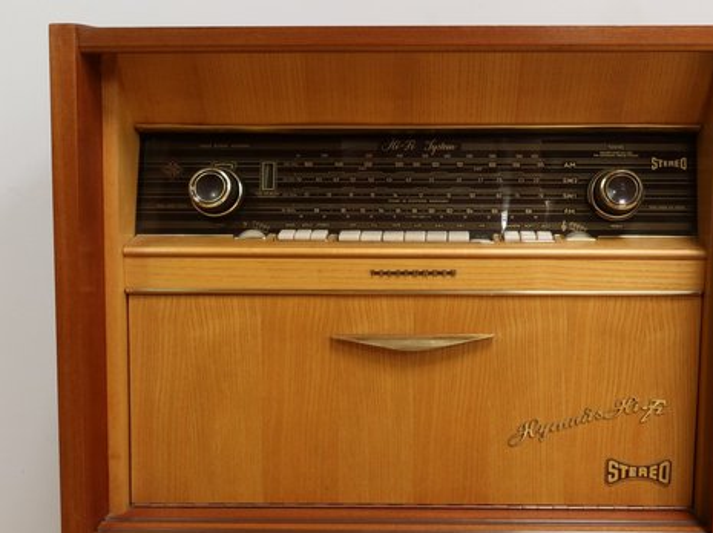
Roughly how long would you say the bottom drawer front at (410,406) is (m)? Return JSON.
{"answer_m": 0.514}
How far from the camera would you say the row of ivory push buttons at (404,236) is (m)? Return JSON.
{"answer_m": 1.214}
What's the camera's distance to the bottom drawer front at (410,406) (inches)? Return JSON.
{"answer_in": 47.4}
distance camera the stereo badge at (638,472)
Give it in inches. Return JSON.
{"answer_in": 47.6}
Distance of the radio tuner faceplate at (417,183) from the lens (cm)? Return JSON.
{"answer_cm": 122.9}
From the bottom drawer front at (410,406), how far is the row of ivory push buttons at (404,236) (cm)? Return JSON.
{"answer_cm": 15.7}
